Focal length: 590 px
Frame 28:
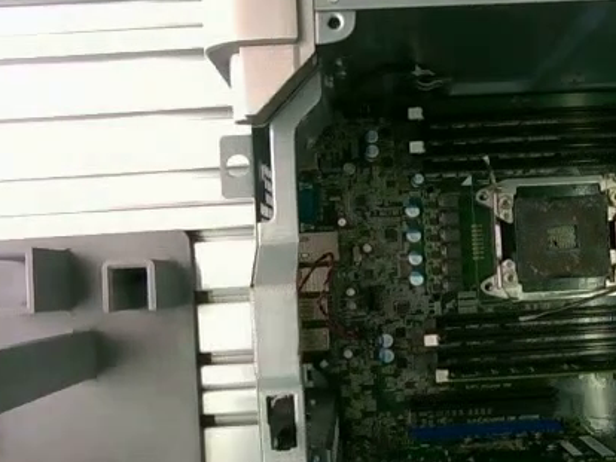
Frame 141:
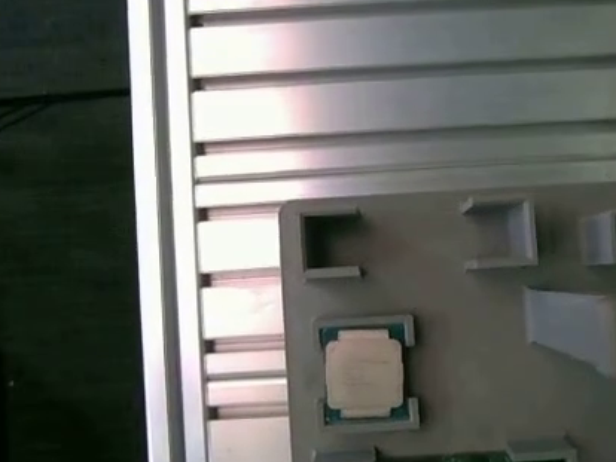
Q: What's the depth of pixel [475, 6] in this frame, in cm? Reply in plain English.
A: Pixel [475, 6] lies at roughly 35.7 cm from the camera.
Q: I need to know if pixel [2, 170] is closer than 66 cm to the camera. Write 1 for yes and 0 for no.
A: 0
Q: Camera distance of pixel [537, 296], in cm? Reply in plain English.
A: The distance between the lens and pixel [537, 296] is 31.1 cm.
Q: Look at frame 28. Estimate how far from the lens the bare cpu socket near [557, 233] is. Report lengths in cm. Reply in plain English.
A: The distance between the lens and the bare cpu socket near [557, 233] is 35.0 cm.
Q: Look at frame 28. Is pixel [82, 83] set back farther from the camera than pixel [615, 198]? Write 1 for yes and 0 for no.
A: 1
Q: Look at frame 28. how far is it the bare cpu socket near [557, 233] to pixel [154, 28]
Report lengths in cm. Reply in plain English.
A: Between the bare cpu socket near [557, 233] and pixel [154, 28], the distance is 29.2 cm.
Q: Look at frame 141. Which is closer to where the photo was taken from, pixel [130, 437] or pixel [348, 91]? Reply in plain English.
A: Between pixel [348, 91] and pixel [130, 437], the nearer to the camera turns out to be pixel [348, 91].
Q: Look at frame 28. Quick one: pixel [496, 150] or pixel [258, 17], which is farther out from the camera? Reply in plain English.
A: Ranking pixel [258, 17] and pixel [496, 150] by depth, the farther comes out as pixel [496, 150].
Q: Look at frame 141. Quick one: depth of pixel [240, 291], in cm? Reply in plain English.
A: The depth of pixel [240, 291] is 36.0 cm.
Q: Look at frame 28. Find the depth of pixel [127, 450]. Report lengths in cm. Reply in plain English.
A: Looking through the camera, pixel [127, 450] is about 37.9 cm away.
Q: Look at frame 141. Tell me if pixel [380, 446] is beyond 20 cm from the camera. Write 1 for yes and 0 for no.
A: 1
